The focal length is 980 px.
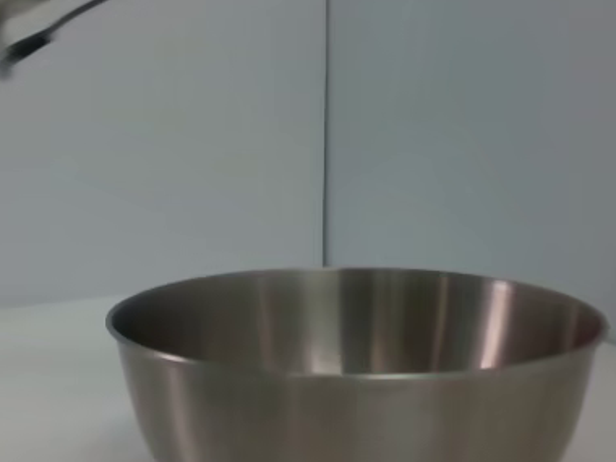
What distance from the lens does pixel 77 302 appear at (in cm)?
90.3

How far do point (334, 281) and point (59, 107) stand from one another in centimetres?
43.0

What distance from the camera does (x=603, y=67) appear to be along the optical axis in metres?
0.746

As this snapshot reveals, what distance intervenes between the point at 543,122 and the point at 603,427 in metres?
0.308

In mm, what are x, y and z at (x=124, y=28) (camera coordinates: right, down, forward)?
(-169, -187, 894)

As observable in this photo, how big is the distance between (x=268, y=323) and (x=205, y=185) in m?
0.453

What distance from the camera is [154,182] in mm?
937

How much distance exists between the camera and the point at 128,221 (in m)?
0.929

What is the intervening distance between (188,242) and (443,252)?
0.249 meters

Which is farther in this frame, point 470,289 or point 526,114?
point 526,114

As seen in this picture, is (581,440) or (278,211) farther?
(278,211)

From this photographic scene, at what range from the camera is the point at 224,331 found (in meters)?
0.517

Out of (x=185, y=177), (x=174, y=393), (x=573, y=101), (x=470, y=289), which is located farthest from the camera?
(x=185, y=177)

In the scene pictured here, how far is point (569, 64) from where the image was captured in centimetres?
77.2

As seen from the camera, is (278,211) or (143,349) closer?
(143,349)

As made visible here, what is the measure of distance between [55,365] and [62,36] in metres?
0.327

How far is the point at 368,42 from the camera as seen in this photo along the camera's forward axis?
97.4 centimetres

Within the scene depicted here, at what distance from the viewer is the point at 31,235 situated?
879 millimetres

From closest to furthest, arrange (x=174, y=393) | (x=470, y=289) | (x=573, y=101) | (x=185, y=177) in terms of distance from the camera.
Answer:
(x=174, y=393), (x=470, y=289), (x=573, y=101), (x=185, y=177)

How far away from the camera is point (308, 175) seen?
1.037 m

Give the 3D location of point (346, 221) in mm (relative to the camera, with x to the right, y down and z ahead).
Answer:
(40, -10, 1042)

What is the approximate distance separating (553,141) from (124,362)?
49.4 cm

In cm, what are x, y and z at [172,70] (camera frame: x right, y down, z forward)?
(-12.9, -15.3, 92.9)
